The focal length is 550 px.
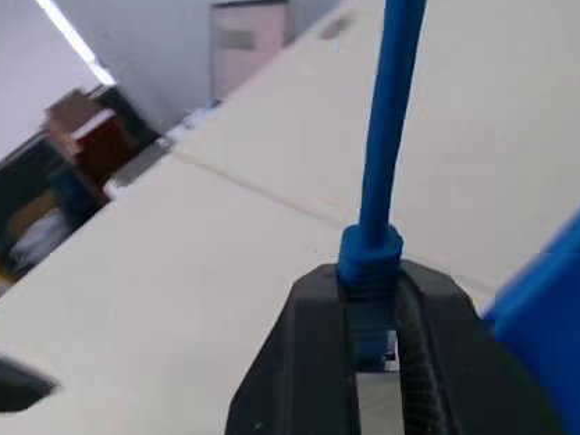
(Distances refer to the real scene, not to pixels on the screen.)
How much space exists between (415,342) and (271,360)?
2.0 centimetres

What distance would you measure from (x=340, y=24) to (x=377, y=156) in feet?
2.474

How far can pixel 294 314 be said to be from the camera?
0.247 feet

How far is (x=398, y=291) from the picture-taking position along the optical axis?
0.285 ft

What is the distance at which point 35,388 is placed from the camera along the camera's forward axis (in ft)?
0.772

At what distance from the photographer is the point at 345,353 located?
68 mm

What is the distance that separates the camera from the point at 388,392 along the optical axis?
0.096 metres

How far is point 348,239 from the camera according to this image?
0.089m

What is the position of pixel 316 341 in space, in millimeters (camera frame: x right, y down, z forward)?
(3, 16, 69)

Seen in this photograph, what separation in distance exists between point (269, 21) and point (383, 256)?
38.15 inches

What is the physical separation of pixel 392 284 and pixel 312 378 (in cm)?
2.9

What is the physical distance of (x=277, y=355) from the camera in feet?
0.229

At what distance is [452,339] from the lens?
0.069 metres

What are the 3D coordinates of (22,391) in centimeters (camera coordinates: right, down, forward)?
(-11.3, 7.4, 23.3)

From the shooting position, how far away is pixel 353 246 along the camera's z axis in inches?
3.43

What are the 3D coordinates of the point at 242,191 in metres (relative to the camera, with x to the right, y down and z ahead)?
(-0.046, -0.026, 0.549)
